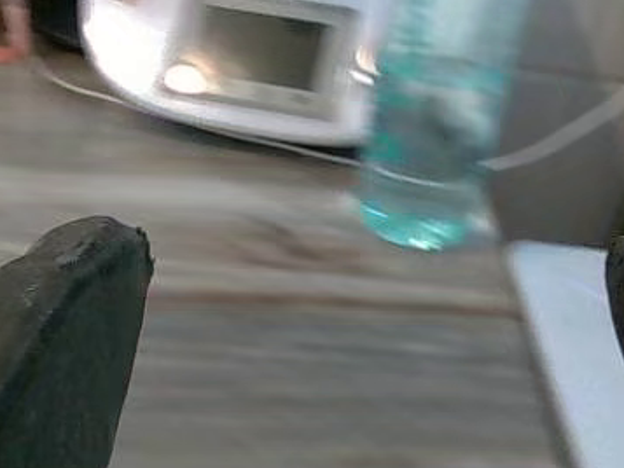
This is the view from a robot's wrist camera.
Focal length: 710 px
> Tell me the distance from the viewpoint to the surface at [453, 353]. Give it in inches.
12.2
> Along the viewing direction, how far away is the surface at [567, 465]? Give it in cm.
25.8
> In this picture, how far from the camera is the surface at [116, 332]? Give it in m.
0.087
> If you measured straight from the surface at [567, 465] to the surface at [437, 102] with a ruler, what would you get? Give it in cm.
18.2
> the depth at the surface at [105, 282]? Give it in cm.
8.4
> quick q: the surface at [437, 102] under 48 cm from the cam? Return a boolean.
True
